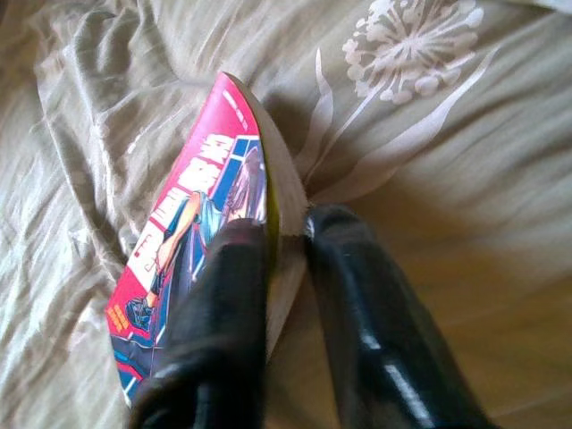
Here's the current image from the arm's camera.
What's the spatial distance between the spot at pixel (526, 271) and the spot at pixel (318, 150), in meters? Roughly 0.102 m.
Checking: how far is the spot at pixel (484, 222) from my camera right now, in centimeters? Roughly 13.2 cm.
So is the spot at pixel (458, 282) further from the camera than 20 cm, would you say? No.
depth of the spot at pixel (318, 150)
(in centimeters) Roughly 17.9 cm.
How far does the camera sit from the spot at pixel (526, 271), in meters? Roughly 0.124 m.
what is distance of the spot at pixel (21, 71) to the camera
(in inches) Roughly 16.6 in.
